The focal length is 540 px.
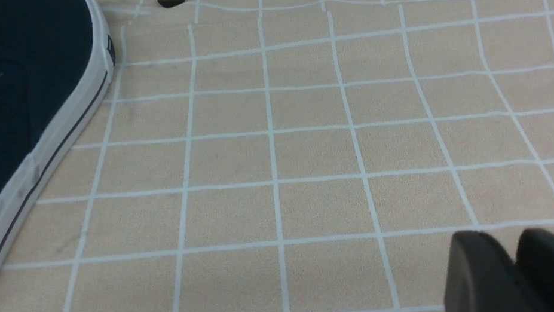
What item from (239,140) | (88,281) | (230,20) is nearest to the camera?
(88,281)

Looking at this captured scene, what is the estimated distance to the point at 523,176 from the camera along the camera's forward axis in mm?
285

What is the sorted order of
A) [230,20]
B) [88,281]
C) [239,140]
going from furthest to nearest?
[230,20] → [239,140] → [88,281]

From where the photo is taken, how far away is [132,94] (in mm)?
338

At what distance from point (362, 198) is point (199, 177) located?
0.087m

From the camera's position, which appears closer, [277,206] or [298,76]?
[277,206]

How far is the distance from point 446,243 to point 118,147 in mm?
184

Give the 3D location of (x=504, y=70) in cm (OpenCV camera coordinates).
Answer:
(14.5, -5.5, 34.6)

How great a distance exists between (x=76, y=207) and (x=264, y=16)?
20.6 cm

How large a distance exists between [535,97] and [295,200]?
0.165 metres

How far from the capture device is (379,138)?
0.308 m

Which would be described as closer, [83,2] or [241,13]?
[83,2]

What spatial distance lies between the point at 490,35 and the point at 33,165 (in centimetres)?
29.7

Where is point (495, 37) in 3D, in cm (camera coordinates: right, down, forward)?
(14.8, -8.0, 36.7)

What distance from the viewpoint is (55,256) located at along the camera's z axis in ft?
0.854

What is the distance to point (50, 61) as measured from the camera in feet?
0.939

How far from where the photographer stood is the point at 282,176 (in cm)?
29.0

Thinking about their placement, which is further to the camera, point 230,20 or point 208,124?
point 230,20

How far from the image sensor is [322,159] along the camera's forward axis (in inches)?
11.74

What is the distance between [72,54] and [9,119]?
0.052 meters

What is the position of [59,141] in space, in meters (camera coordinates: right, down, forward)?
(-0.112, -0.007, 0.280)

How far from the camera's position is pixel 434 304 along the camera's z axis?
23.4cm

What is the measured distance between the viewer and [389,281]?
24.4 centimetres
